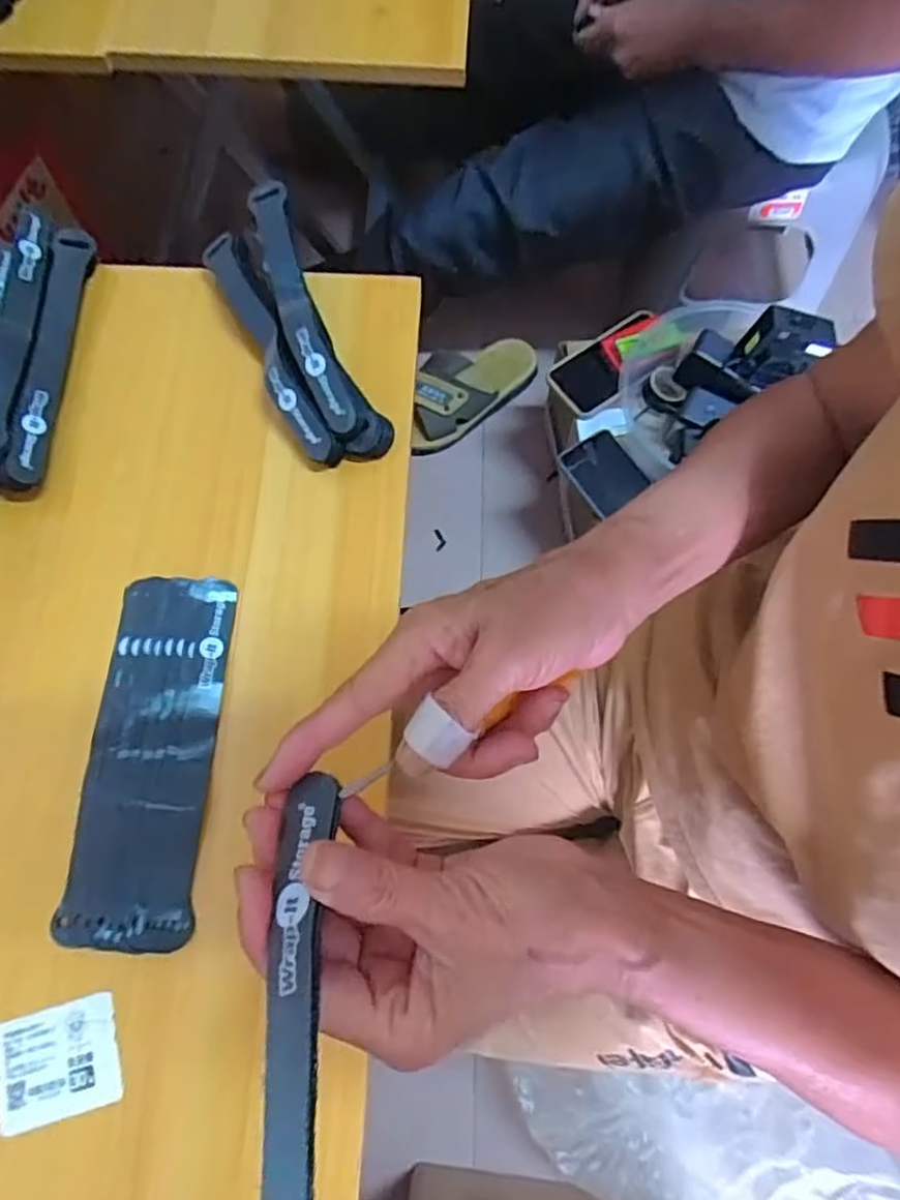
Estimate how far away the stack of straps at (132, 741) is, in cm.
37.2
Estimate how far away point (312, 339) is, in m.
0.417
